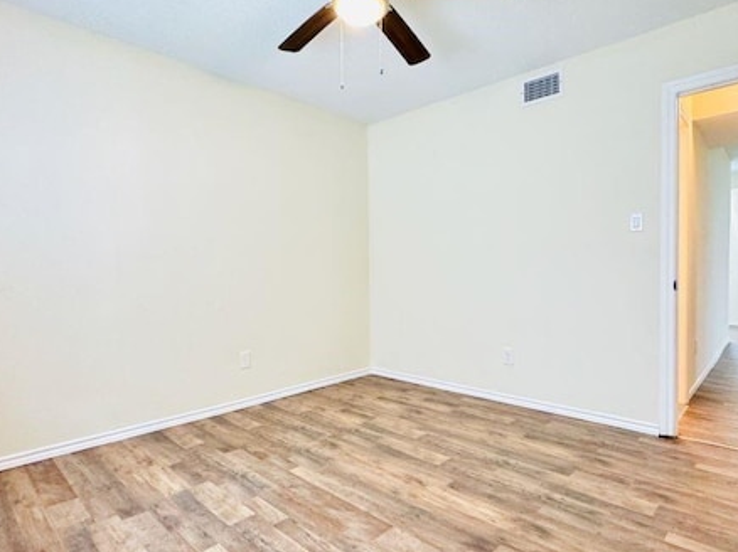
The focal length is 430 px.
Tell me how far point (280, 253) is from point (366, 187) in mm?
1203

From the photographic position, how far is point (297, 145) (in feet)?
12.0

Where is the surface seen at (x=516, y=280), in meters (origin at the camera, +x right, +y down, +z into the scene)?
(1.09, 0.04, 3.23)

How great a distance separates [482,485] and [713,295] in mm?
3880

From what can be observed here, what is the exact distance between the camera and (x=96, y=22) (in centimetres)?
248

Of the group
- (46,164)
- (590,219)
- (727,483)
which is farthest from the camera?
(590,219)

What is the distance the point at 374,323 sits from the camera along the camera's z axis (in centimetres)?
425

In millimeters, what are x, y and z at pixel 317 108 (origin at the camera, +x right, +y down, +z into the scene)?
(-451, -1453, 3799)

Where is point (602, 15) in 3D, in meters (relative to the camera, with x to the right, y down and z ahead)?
(1.28, -1.43, 2.42)

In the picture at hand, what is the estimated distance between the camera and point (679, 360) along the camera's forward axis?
9.58 feet

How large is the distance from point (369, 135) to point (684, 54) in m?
2.51

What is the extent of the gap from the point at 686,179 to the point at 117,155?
3.87 m

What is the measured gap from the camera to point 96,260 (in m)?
2.59

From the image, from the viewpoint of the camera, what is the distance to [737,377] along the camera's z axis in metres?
3.95

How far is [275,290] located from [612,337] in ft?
7.99

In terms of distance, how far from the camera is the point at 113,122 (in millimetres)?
2667

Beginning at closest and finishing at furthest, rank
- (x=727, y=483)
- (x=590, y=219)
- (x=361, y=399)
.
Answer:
(x=727, y=483)
(x=590, y=219)
(x=361, y=399)

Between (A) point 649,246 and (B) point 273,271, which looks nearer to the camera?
(A) point 649,246

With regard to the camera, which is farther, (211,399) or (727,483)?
(211,399)

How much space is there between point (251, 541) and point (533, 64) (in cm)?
322

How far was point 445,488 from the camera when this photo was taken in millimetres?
2020

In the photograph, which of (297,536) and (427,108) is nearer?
(297,536)

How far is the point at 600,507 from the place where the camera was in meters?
1.85
